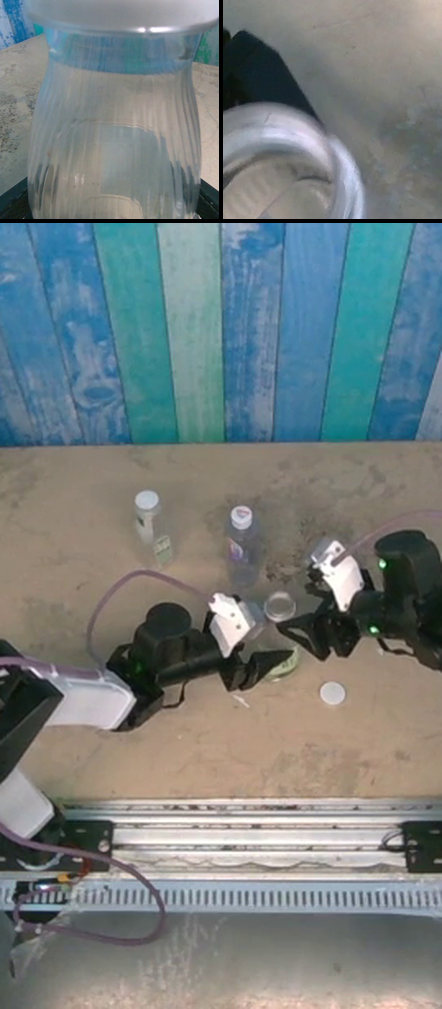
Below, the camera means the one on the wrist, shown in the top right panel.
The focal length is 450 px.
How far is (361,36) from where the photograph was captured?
0.38 meters

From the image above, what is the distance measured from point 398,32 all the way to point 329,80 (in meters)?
0.07

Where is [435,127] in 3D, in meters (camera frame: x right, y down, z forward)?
(0.076, 0.013, 0.328)

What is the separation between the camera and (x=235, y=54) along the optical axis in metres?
0.16

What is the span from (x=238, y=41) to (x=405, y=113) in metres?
0.20

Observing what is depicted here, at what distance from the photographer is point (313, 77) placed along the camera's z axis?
367 mm

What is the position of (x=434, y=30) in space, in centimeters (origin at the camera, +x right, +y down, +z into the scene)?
(8.5, -6.6, 37.4)

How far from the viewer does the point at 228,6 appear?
1.387 ft

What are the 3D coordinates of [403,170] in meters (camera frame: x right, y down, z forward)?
(0.050, 0.043, 0.313)

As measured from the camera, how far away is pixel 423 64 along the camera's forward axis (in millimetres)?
357

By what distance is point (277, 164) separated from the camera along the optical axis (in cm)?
9.4

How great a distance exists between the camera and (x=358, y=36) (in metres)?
0.38

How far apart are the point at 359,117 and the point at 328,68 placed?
0.177 ft

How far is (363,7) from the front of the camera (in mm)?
398

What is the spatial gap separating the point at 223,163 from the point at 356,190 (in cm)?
2.9

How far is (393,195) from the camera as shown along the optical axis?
30.5cm
